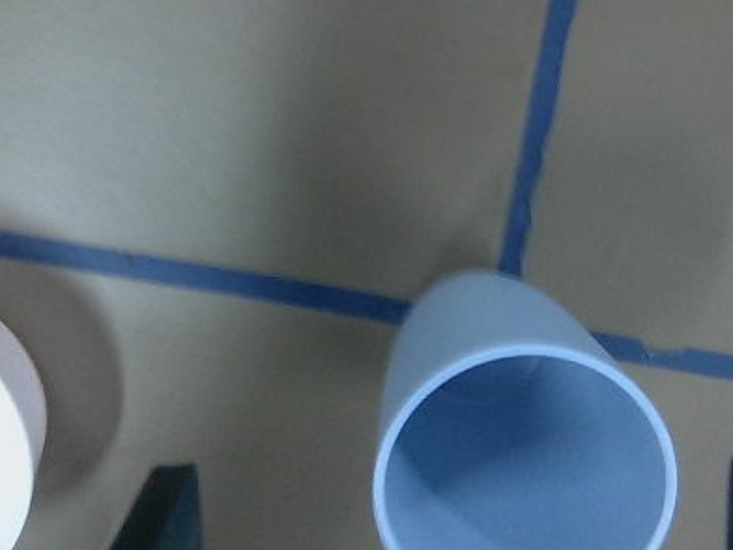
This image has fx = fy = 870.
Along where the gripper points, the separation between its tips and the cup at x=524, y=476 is 14 centimetres.
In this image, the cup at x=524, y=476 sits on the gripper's right.
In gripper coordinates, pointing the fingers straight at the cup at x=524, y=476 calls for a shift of 3 centimetres right and 7 centimetres down.
